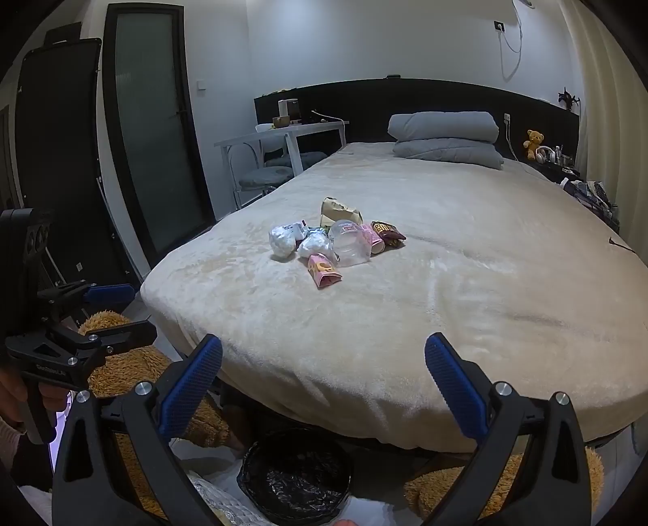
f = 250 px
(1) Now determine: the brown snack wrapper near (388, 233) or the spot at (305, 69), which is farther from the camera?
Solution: spot at (305, 69)
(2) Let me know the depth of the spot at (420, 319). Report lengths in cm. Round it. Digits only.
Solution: 31
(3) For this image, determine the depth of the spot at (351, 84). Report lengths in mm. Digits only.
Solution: 1630
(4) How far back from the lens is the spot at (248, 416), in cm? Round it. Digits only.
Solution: 57
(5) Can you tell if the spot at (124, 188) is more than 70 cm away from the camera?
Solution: yes
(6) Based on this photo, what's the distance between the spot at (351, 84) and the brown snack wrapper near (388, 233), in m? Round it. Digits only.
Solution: 1.88
